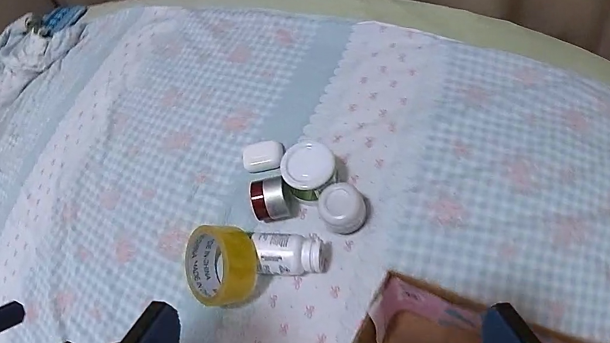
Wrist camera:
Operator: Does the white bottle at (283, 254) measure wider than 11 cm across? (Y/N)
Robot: N
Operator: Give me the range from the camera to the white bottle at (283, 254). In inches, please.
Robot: Approx. 15.9 in
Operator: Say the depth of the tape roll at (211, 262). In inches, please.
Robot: Approx. 17.1 in
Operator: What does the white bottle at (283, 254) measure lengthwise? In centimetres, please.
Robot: Approx. 7.9 cm
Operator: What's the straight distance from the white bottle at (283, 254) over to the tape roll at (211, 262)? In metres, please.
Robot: Approx. 0.104 m
